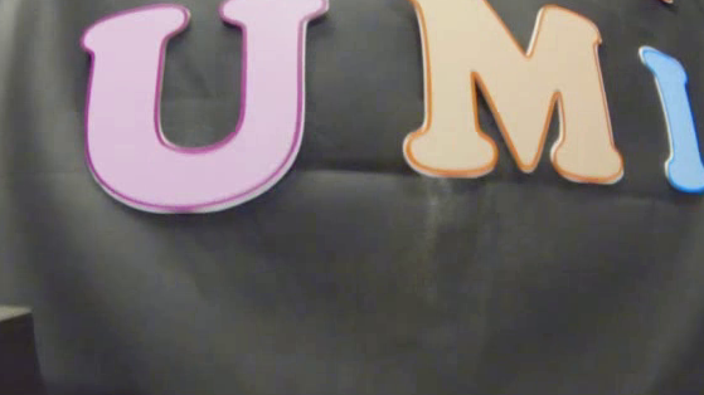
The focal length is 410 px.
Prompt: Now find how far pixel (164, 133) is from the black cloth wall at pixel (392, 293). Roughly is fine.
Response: 26 centimetres

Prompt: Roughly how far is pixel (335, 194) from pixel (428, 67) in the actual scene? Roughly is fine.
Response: I'd say 17 centimetres.

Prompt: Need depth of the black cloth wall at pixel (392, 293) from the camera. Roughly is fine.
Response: The camera is 35 centimetres from the black cloth wall at pixel (392, 293).

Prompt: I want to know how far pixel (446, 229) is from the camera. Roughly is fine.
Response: Somewhere near 37 centimetres.

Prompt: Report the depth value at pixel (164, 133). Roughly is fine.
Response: Approximately 34 centimetres.

